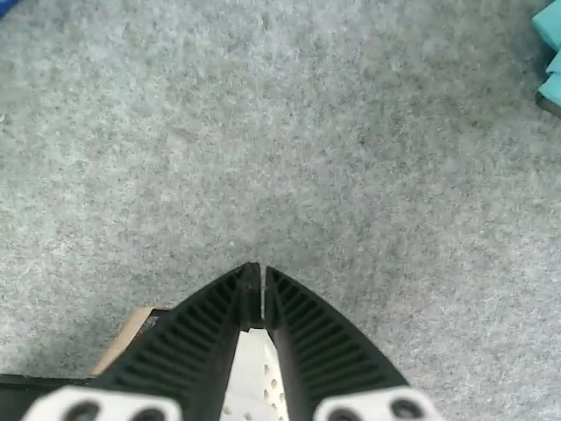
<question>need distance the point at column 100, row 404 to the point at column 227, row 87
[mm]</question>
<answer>approx. 153 millimetres</answer>
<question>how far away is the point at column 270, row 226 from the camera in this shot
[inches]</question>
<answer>approx. 8.4 inches</answer>
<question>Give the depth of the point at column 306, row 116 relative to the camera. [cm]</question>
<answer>approx. 19.6 centimetres</answer>
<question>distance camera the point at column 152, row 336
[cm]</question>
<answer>approx. 9.2 centimetres</answer>
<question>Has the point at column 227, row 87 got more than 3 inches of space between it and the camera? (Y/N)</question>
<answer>Y</answer>
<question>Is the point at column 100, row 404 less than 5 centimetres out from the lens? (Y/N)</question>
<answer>N</answer>
